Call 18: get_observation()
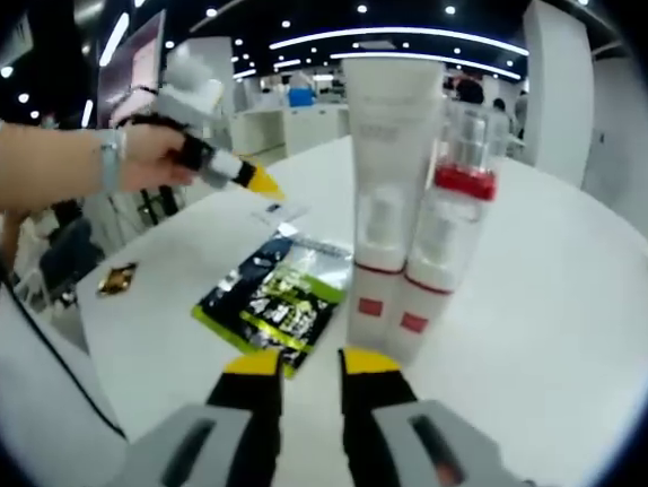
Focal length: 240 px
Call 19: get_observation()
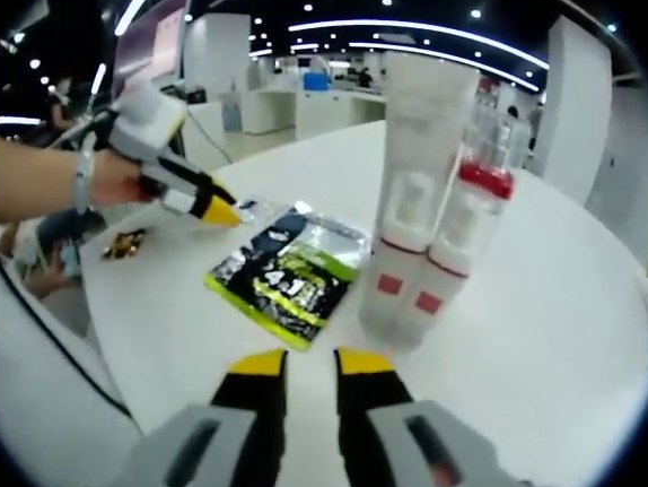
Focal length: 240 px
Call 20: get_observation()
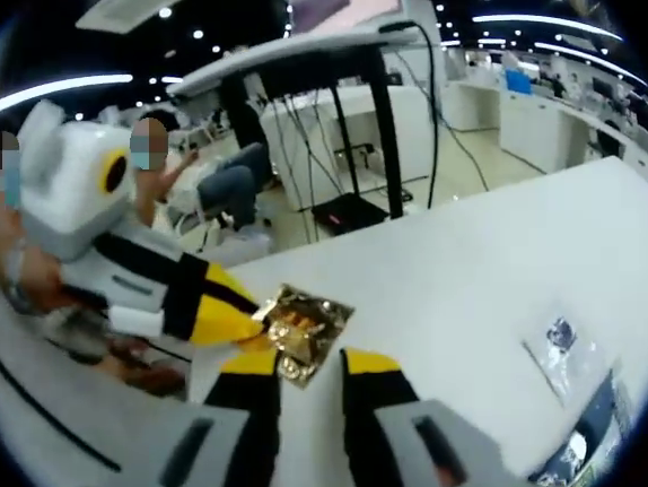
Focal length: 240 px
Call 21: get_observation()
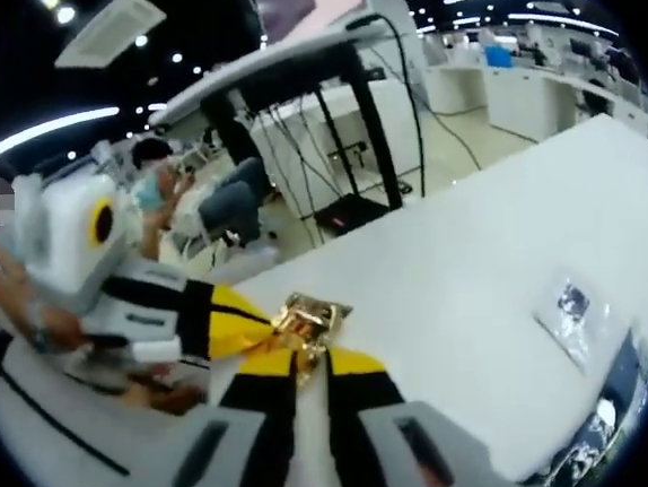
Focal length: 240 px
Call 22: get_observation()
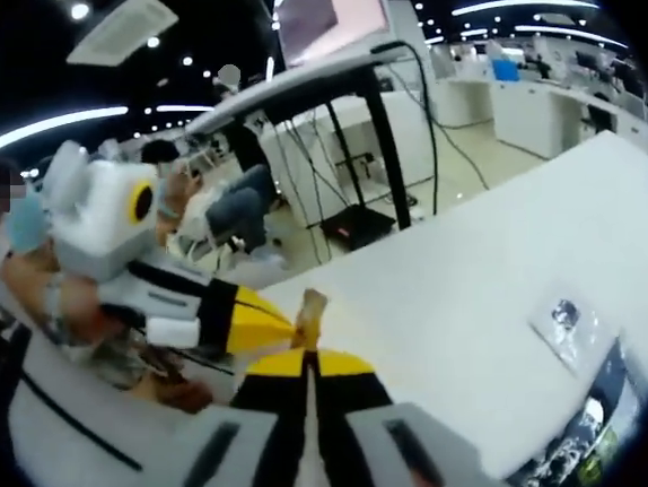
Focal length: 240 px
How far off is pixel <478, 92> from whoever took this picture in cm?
218.6

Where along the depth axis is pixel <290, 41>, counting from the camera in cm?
35.7

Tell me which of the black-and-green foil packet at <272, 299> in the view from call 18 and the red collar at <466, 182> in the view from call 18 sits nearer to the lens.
red collar

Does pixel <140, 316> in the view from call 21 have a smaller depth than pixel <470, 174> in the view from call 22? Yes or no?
yes

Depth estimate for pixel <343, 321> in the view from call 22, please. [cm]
17.9

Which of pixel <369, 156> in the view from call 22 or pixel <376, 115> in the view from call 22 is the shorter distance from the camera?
pixel <376, 115> in the view from call 22

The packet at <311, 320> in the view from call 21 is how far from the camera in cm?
15.3

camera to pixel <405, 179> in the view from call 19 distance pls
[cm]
11.7

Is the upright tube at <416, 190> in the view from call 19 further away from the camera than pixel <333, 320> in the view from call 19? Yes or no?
no

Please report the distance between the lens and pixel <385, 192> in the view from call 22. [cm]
176.8

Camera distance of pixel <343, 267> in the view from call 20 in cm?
19.0

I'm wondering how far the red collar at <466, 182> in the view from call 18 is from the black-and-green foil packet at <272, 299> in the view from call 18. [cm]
18.8

